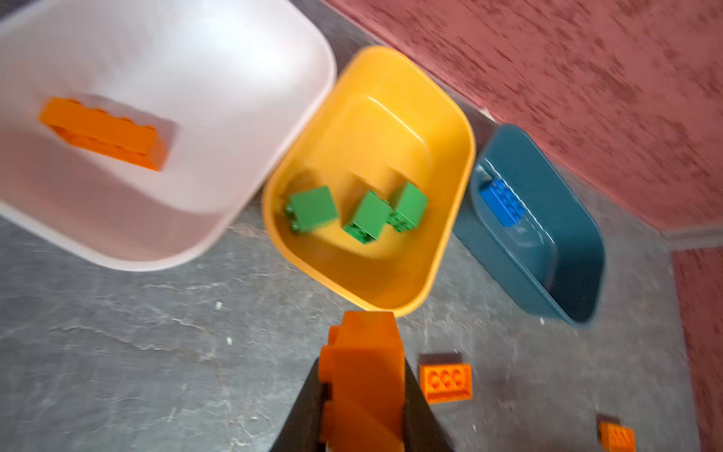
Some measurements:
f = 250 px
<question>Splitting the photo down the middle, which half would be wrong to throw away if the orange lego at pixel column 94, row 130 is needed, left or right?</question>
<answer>left</answer>
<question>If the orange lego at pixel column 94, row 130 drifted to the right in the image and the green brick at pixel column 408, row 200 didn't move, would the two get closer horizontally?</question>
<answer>yes</answer>
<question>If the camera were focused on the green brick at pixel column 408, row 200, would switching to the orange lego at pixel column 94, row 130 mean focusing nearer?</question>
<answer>yes</answer>
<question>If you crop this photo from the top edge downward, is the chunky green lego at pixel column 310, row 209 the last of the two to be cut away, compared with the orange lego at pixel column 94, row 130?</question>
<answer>yes</answer>
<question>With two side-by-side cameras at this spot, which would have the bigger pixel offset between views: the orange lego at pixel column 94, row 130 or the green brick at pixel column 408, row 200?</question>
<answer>the orange lego</answer>
